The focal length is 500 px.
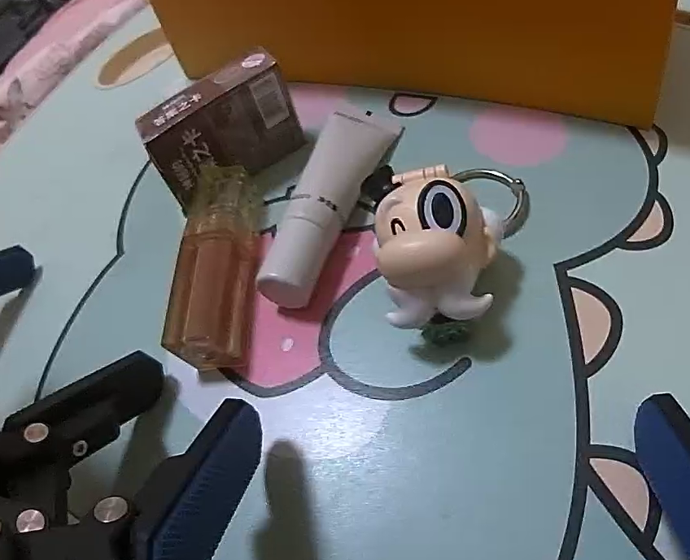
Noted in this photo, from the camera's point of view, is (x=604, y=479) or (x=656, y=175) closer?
(x=604, y=479)

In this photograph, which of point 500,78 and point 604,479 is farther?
point 500,78

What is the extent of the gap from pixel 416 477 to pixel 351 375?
0.034 m

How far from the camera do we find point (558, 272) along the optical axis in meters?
0.134

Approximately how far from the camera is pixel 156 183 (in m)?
0.201

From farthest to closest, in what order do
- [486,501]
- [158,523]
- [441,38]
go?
[441,38] > [486,501] > [158,523]

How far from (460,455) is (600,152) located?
0.115 m

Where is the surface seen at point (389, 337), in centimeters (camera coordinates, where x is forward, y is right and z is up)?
(13.9, 1.2, -1.6)

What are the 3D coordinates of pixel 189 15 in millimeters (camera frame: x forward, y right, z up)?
(205, -79, 121)

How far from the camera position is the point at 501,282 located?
13.7 centimetres

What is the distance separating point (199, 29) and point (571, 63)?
0.168 metres

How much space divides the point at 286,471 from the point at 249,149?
0.372ft

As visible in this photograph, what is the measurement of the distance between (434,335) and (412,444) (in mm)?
30

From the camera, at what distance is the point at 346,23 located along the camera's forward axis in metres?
0.175

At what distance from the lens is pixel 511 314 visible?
5.16 inches

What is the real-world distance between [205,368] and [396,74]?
0.134 metres

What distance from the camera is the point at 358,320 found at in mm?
144

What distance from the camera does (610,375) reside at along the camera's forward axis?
0.115 m

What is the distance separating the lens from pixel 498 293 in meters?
0.136

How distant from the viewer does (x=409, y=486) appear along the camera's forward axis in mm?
115

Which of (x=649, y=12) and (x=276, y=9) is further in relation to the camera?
(x=276, y=9)

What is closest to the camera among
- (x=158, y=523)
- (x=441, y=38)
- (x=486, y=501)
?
(x=158, y=523)

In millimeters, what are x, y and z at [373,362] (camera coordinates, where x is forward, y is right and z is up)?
(136, 7, -22)
